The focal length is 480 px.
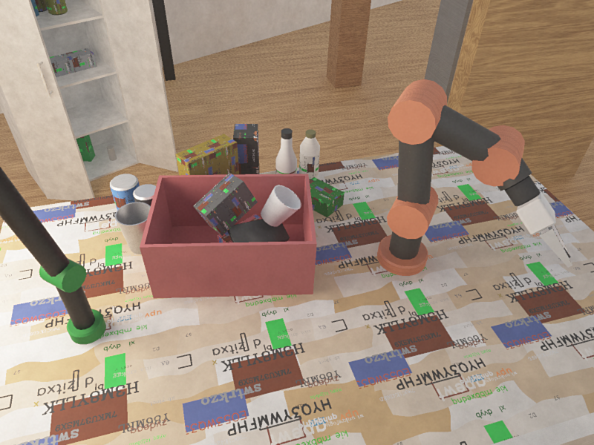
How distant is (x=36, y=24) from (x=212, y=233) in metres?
1.269

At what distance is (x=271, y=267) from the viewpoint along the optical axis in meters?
1.091

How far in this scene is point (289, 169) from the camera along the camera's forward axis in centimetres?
132.9

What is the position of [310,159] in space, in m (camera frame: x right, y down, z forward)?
(0.041, -0.190, 1.439)

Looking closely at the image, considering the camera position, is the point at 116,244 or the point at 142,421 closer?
the point at 142,421

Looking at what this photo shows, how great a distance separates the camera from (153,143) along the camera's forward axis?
261.7 cm

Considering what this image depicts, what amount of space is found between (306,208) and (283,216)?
76mm

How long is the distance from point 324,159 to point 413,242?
5.632ft

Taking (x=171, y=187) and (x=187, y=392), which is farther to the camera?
(x=171, y=187)

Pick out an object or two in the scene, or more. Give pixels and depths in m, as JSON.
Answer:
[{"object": "cup", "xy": [133, 217], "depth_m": 1.248}, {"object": "box", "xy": [325, 197], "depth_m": 1.366}, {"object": "bottle", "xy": [309, 155], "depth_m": 1.431}]

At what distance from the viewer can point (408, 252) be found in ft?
3.908

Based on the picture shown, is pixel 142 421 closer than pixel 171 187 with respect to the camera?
Yes

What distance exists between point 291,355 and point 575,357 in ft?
2.024

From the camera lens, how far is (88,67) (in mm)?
2397

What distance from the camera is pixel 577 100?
2360 mm

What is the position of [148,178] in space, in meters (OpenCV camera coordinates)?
(-0.815, -0.243, 2.647)

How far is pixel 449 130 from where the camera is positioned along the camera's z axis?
38.69 inches

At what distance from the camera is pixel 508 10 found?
1.927 metres
